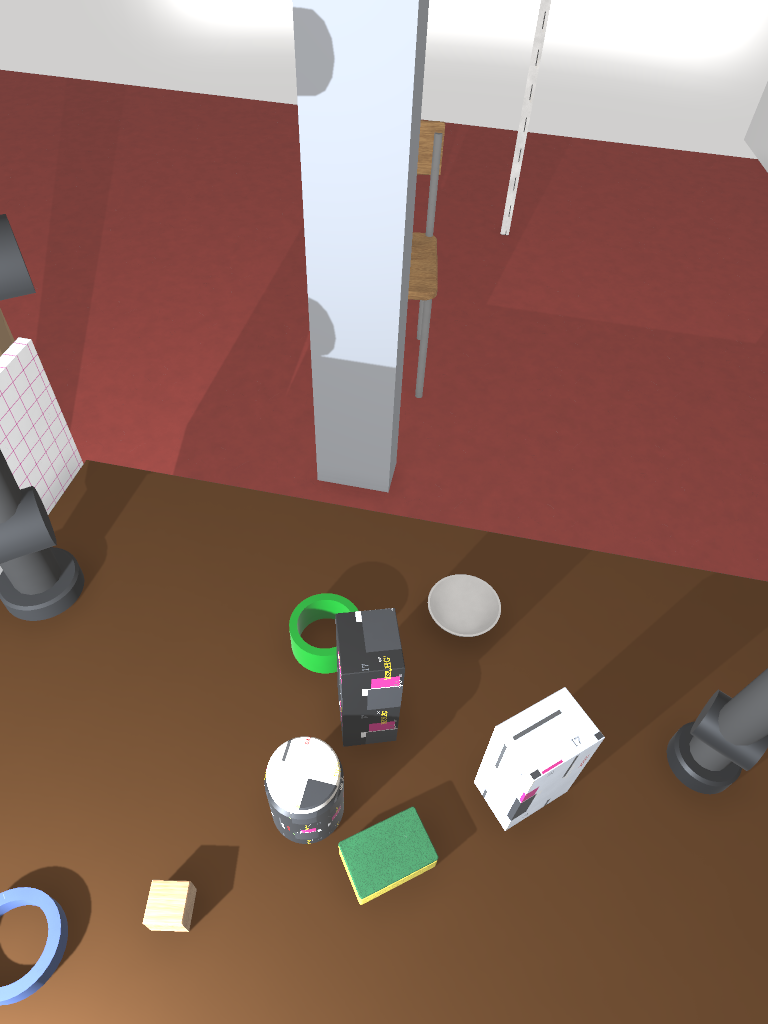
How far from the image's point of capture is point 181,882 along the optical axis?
2.372 feet

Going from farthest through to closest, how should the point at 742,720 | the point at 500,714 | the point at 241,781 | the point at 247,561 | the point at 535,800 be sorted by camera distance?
the point at 247,561, the point at 500,714, the point at 241,781, the point at 535,800, the point at 742,720

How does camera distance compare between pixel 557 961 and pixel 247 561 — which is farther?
pixel 247 561

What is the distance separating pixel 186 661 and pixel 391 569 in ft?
1.058

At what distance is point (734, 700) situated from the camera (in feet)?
2.399

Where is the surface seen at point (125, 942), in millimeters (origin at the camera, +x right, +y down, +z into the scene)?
(-271, 451, 721)

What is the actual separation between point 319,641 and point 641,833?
18.32 inches

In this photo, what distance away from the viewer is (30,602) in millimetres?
944

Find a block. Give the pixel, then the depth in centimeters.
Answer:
(170, 905), 70.9 centimeters

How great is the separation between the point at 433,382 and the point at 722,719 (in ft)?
6.978

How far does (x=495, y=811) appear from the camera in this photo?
811 millimetres

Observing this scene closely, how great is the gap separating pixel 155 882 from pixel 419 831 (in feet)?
0.937

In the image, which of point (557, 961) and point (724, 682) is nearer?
point (557, 961)

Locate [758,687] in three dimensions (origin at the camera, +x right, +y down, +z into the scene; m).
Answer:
(0.363, 0.170, 0.667)

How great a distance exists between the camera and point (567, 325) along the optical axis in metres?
3.035

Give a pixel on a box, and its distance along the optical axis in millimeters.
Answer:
[536, 757], 696 millimeters

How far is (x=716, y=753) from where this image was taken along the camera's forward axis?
797mm

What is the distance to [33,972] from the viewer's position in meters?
0.681

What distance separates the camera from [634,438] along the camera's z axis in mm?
2572
